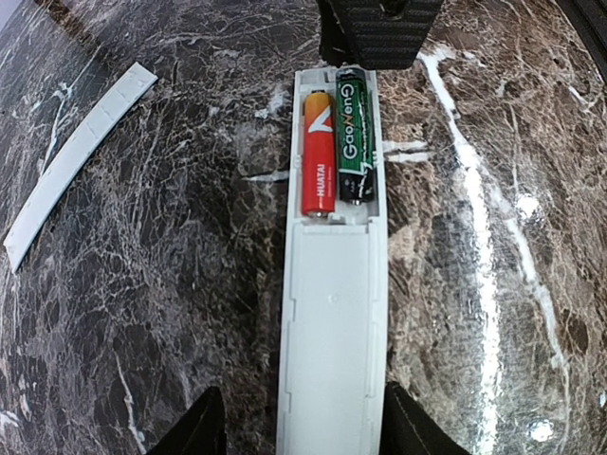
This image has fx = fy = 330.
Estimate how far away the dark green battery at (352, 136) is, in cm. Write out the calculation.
Real span ≈ 1.1 cm
Edges: (336, 136), (373, 136)
Span in the image = 373 - 336 = 37 px
Distance from the camera = focal length × real span / span in the image = 330 × 1.1 / 37 = 9.8 cm
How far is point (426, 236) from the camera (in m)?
0.106
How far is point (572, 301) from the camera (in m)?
0.086
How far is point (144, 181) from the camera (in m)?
0.140
